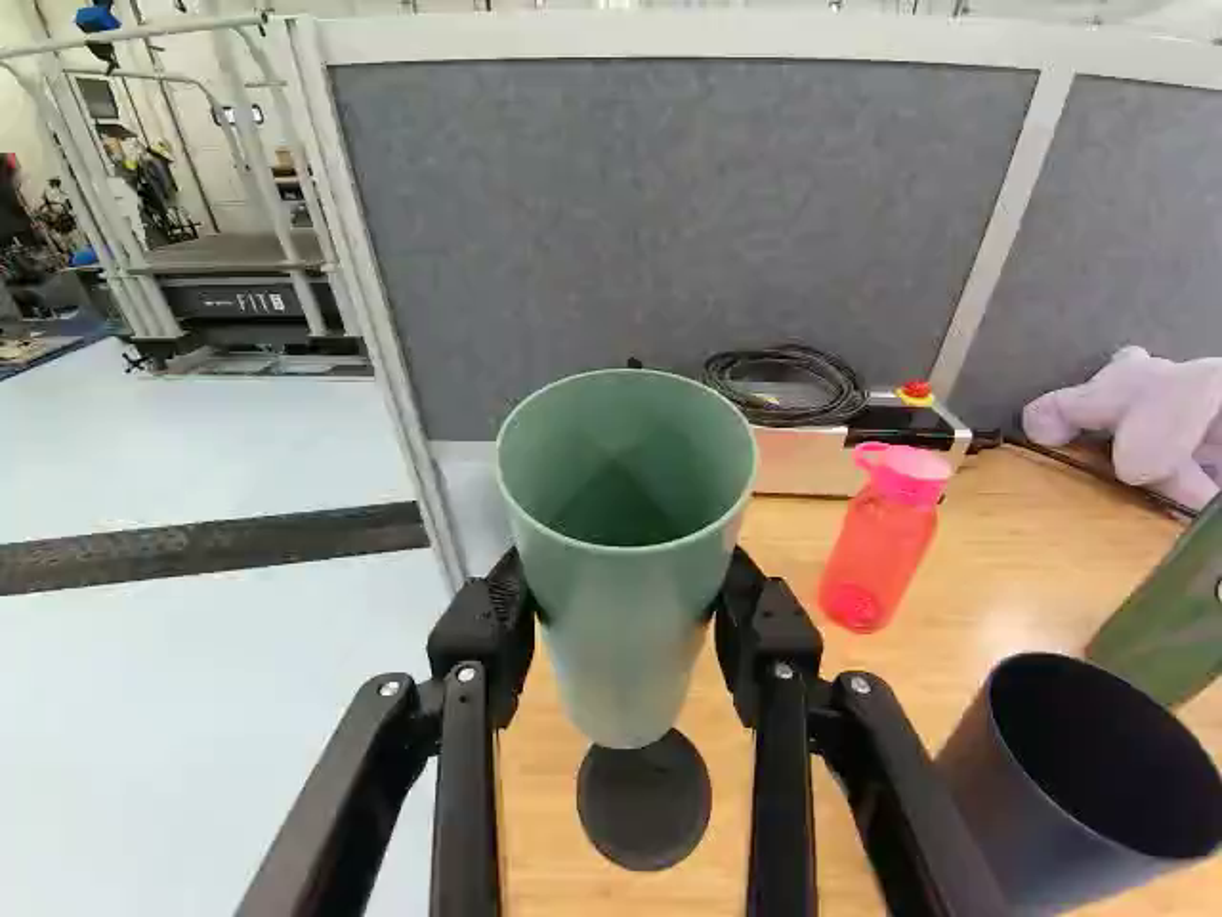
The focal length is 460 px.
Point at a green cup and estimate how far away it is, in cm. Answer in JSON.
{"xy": [625, 467], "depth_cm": 18.7}
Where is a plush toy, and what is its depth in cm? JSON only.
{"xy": [1138, 392], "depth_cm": 56.3}
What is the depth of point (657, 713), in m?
0.189
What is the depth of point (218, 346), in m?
2.769
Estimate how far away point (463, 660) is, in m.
0.128
